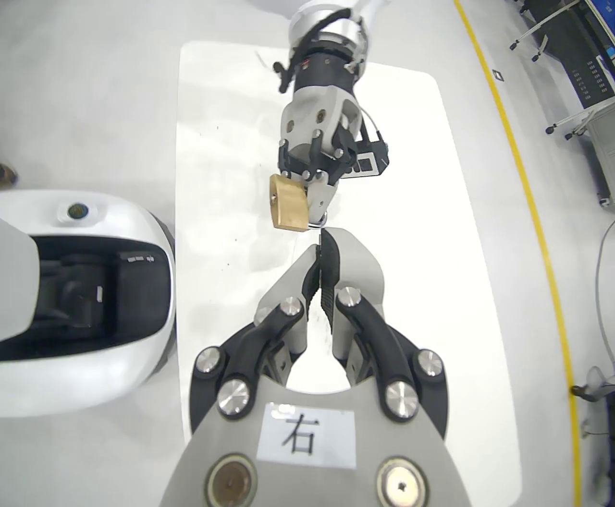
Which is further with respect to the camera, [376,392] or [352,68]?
[352,68]

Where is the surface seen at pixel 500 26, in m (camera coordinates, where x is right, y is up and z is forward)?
(2.073, 2.419, 2.279)

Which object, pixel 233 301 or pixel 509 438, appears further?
pixel 509 438

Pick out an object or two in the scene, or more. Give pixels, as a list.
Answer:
- small flat metal key (318, 235)

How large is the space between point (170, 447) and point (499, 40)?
4.15 metres

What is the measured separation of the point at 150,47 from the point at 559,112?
365.1cm

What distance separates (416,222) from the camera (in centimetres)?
46.4

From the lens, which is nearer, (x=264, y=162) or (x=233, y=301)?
(x=233, y=301)

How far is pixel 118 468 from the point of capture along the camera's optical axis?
81.2 centimetres

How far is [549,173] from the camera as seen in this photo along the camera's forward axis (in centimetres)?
187.1

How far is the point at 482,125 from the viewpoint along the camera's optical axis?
5.769 ft

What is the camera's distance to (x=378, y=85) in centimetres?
51.7

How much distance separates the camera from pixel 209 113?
0.41 meters

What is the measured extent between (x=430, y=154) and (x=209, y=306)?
21.40 inches

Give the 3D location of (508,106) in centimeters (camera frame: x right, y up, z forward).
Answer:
(172.5, 121.6, 192.0)

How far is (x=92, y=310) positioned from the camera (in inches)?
25.08

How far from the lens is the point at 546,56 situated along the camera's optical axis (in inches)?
96.36

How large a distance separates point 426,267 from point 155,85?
1.49m
